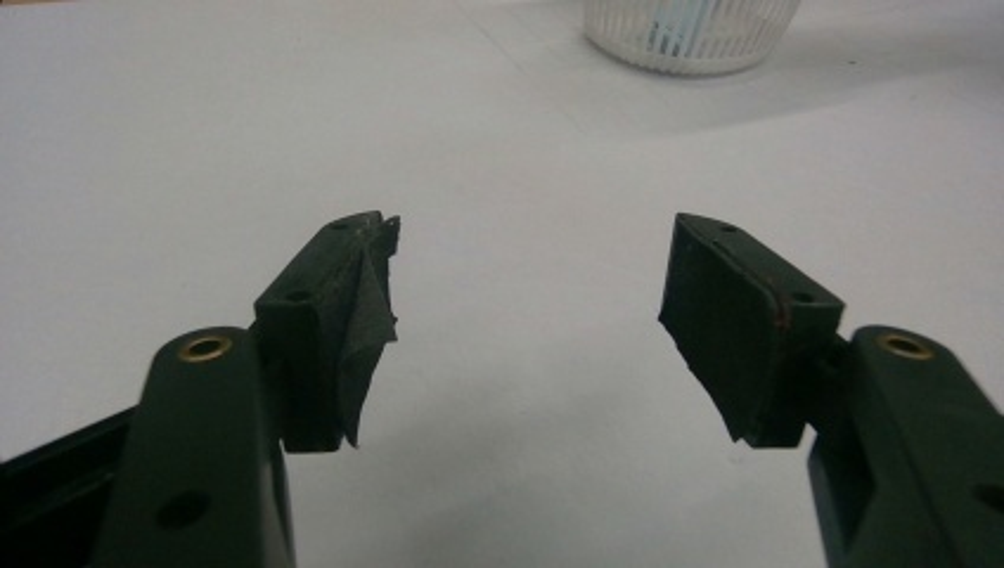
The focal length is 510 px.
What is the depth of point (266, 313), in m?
0.076
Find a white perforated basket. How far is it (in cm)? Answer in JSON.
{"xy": [673, 36], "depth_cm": 27.5}
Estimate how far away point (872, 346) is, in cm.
7.1
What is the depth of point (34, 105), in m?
0.231
